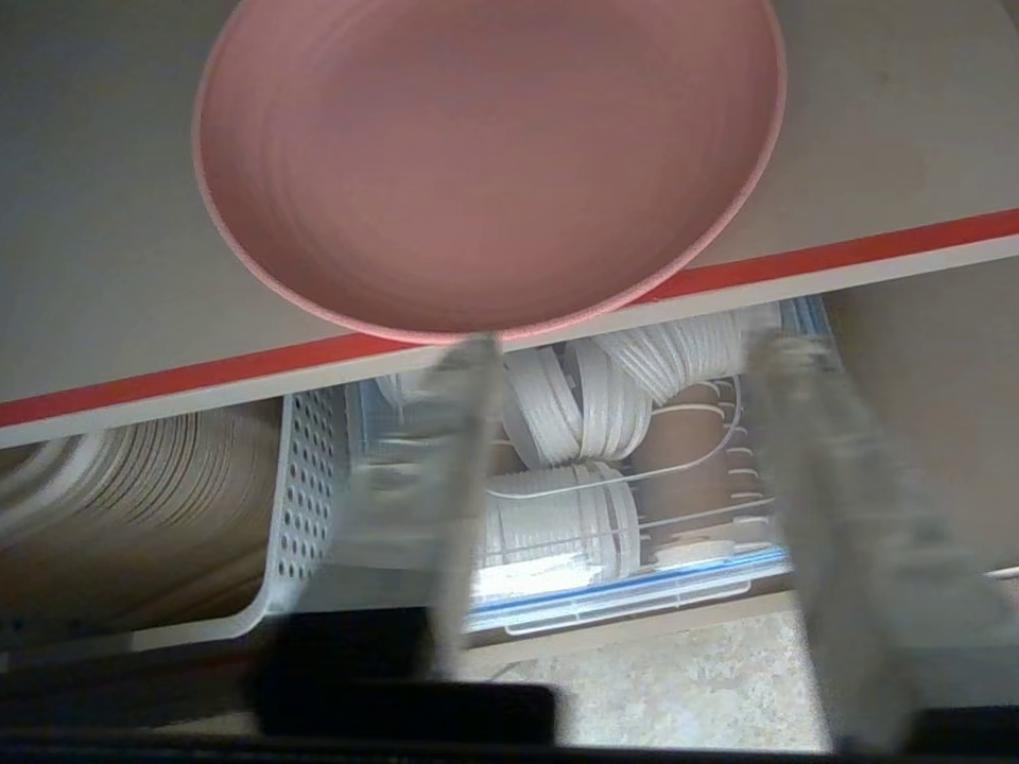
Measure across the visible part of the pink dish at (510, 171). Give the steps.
True size ≈ 18.6 cm
Edges: (196, 171), (761, 171)
Apparent size = 761 - 196 = 565 px
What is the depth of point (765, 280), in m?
0.224
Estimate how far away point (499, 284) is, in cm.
22.6
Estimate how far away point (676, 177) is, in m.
0.235
